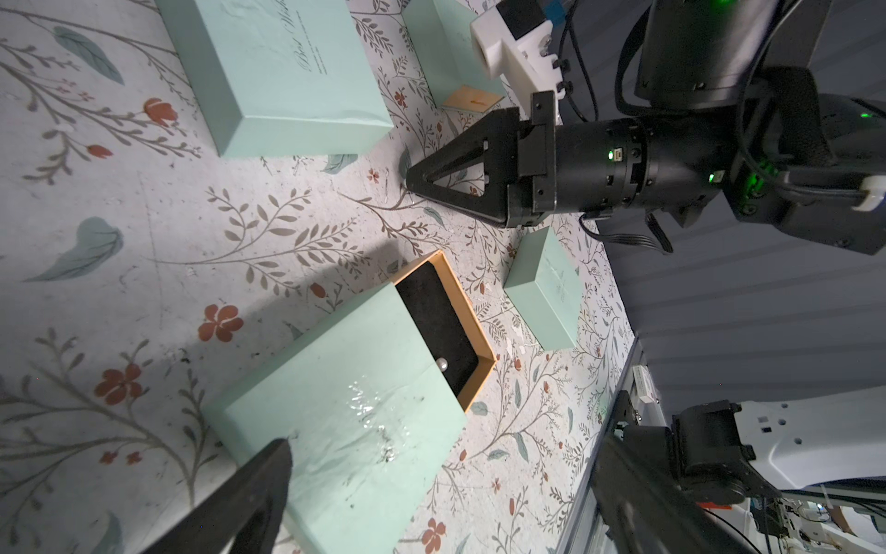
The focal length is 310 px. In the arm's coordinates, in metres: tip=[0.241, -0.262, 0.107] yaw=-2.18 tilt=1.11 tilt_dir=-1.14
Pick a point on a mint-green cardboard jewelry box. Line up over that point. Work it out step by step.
Mint-green cardboard jewelry box: at (335, 398)
Where the gripper would land: (349, 445)
Error right in the picture ~ -0.009 m
Error up in the picture ~ 0.017 m
Picture right, in the arm's axes = (cos(yaw), sin(yaw)) = (cos(-2.18), sin(-2.18)) = (-0.572, -0.820)
Picture up, in the arm's axes = (-sin(yaw), cos(yaw)) = (0.820, -0.572)
Move = error right * picture right + error up * picture up = -0.009 * (-0.572, -0.820) + 0.017 * (0.820, -0.572) = (0.019, -0.002) m
Target = tip + move = (0.241, -0.262) + (0.019, -0.002) = (0.260, -0.264) m
Length of the move = sqrt(0.019**2 + (-0.002)**2) = 0.019 m
Lined up already (within 0.02 m)? 0.019 < 0.02, so yes
